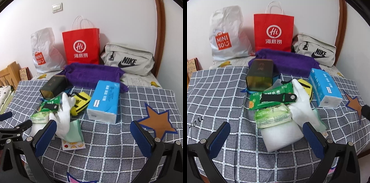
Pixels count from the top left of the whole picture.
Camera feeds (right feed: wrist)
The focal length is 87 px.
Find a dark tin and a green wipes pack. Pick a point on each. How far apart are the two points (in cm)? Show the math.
Dark tin: pixel (260, 76), depth ~ 24.0 cm
Green wipes pack: pixel (272, 117), depth ~ 16.9 cm
Offset in the image plane ~ 10.3 cm
Depth offset = 24.0 - 16.9 = 7.1 cm
Distance = sqrt(offset in the image plane**2 + depth offset**2) = sqrt(10.3**2 + 7.1**2) = 12.5 cm
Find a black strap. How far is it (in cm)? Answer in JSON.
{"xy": [278, 98], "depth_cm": 21.7}
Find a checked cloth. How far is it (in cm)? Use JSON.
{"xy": [214, 90], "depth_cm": 28.0}
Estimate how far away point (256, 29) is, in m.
0.38
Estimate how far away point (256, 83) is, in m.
0.26
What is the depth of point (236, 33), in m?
0.32
